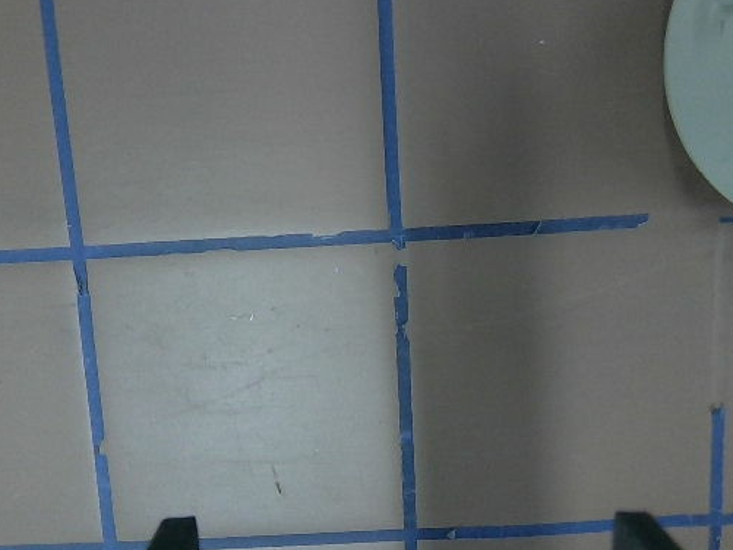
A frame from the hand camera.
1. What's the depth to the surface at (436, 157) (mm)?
approx. 493 mm
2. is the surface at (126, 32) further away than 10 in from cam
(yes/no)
yes
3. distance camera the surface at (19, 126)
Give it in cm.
approx. 48.5 cm
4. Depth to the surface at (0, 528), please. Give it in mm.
approx. 528 mm
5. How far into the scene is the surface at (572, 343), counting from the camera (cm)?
approx. 51.3 cm
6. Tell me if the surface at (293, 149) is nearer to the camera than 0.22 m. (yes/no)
no
